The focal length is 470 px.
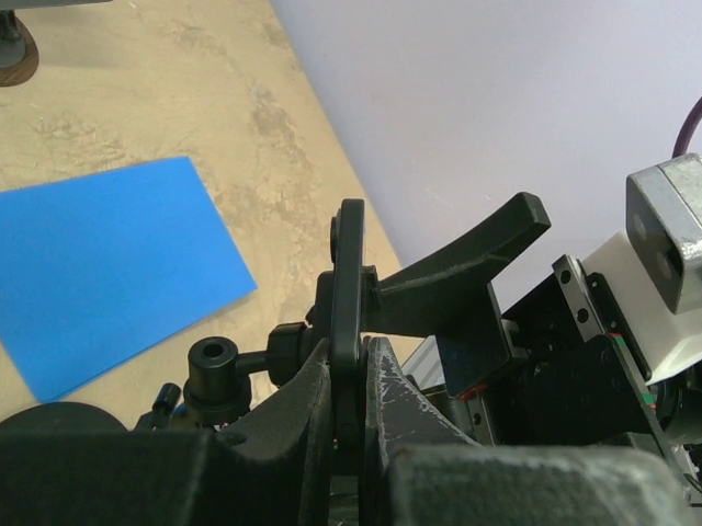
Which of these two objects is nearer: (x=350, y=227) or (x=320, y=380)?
(x=320, y=380)

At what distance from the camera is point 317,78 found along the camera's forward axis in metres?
0.853

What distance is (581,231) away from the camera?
698 mm

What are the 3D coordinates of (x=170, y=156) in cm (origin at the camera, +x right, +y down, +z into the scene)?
(-19.4, -11.5, 52.3)

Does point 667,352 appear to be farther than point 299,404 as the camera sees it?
Yes

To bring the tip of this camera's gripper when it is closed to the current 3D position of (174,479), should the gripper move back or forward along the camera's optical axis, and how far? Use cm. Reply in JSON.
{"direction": "back", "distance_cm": 11.2}

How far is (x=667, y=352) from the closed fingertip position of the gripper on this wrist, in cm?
11.3

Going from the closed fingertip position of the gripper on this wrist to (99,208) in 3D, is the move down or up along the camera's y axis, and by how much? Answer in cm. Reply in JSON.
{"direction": "up", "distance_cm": 7.5}

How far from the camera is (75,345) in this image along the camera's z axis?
381 millimetres

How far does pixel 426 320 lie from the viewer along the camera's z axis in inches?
9.79

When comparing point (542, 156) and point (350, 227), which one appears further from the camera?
point (542, 156)

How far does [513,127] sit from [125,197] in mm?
545

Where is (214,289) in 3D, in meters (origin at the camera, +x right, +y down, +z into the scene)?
(-0.139, 0.028, 0.492)

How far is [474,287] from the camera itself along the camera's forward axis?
9.04 inches

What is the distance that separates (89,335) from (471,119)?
1.976 feet

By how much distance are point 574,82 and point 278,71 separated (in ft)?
1.444

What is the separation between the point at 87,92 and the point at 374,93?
1.520ft

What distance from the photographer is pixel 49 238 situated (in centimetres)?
39.6

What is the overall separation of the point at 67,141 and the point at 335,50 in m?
0.515

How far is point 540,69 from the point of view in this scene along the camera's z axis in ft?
2.186

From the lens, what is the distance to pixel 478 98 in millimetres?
722

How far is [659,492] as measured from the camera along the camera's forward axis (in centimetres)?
3.0

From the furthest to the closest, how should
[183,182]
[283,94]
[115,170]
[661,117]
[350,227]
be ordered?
1. [283,94]
2. [661,117]
3. [183,182]
4. [115,170]
5. [350,227]

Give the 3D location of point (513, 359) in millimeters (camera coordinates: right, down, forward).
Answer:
(74, 44, 210)

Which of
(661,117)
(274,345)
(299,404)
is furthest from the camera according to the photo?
(661,117)

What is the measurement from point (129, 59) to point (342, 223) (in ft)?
1.619

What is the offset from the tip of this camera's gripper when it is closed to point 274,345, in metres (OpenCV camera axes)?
(-0.036, 0.010, 0.063)
